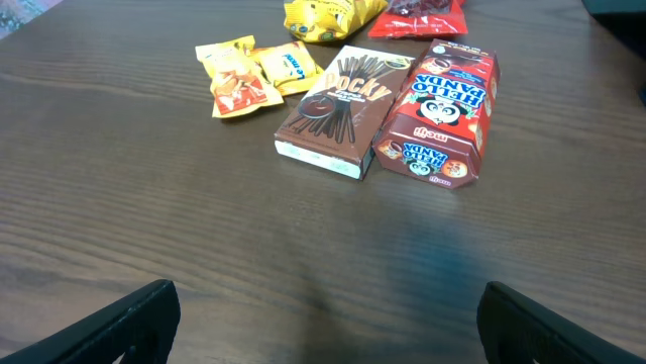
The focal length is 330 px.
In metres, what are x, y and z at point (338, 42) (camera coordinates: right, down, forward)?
(0.016, -0.169, 0.396)

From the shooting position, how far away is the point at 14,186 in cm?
27.7

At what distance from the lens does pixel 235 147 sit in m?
0.296

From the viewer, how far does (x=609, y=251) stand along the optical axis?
221 millimetres

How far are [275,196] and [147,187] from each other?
10.8 cm

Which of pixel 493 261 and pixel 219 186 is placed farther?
pixel 219 186

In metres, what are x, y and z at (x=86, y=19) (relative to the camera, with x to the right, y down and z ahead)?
(-0.343, -0.233, 0.465)

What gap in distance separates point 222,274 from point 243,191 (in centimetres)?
7.0

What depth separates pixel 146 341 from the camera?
81 millimetres

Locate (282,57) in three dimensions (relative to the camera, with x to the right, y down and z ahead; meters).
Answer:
(-0.044, -0.128, 0.334)

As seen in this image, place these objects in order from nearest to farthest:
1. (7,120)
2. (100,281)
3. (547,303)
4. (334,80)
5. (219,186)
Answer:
(547,303), (100,281), (219,186), (334,80), (7,120)

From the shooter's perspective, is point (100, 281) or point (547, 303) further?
point (100, 281)

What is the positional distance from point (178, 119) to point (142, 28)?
0.216 metres

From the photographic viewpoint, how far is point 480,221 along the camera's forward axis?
23.9 cm

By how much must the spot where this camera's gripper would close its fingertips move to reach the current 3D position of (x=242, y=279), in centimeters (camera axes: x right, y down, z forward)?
(-5.4, 3.1, 12.4)

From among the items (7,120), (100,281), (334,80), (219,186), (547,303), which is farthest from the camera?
(7,120)

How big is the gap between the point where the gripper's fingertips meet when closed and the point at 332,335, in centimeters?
11.6

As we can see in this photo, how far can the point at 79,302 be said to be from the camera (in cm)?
21.4

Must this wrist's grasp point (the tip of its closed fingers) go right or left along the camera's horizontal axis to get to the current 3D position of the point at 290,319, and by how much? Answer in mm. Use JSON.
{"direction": "left", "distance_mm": 21}

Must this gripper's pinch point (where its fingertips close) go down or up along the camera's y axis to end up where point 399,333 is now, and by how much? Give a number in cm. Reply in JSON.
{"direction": "down", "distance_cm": 5.6}

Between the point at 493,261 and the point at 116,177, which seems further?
the point at 116,177

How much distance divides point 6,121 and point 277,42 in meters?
0.296

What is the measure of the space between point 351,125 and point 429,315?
0.150 metres

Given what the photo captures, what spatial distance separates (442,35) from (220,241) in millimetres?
346

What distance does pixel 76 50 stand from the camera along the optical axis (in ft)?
1.357

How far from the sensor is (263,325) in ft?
0.659

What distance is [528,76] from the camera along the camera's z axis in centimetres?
34.3
